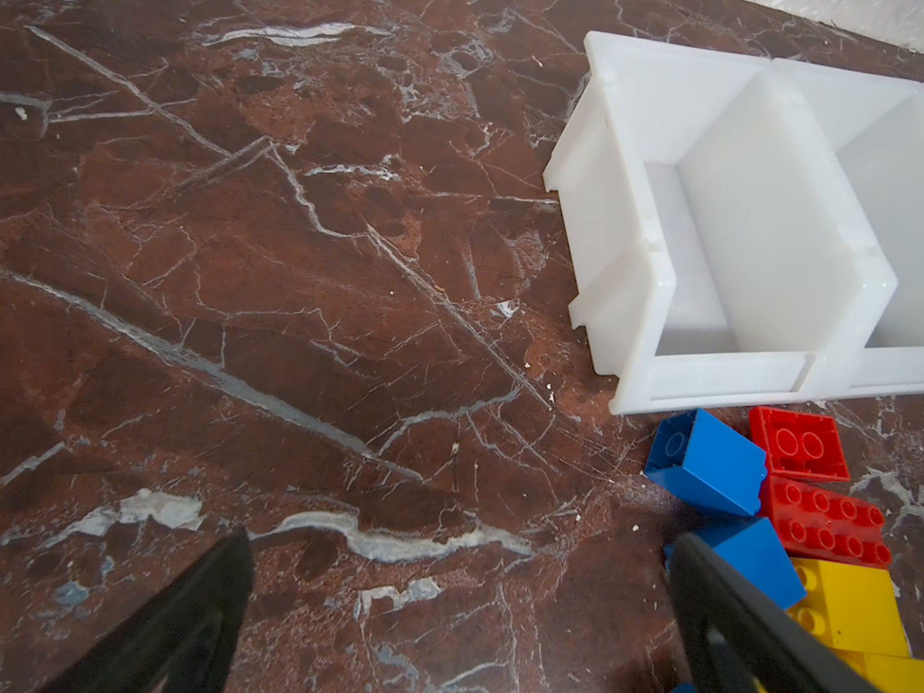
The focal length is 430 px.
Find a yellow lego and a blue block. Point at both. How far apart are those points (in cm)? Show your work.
Yellow lego: pixel (846, 612), depth: about 19.2 cm
Blue block: pixel (705, 463), depth: about 20.4 cm
Offset across the image: about 8.0 cm
Depth offset = 20.4 - 19.2 = 1.2 cm
Total distance = sqrt(offset across the image^2 + depth offset^2) = sqrt(8.0^2 + 1.2^2) = 8.1 cm
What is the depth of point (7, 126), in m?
0.228
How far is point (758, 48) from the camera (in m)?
0.409
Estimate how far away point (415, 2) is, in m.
0.331
